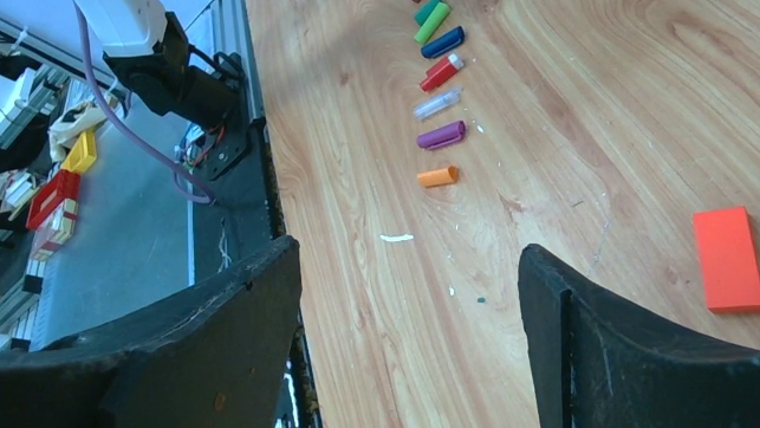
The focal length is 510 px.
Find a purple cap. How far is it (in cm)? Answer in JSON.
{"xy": [449, 134], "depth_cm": 39.5}
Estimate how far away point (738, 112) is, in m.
0.284
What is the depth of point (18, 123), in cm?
131.3
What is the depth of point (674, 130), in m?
0.301
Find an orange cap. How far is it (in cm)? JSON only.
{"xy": [435, 177], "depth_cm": 38.8}
